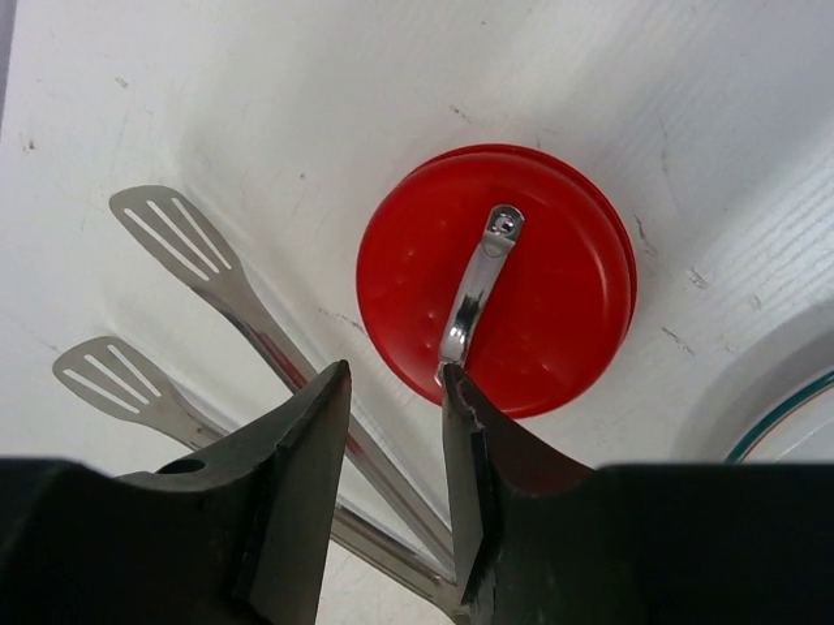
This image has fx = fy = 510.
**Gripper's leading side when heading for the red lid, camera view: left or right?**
right

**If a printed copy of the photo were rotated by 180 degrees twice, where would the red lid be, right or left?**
right

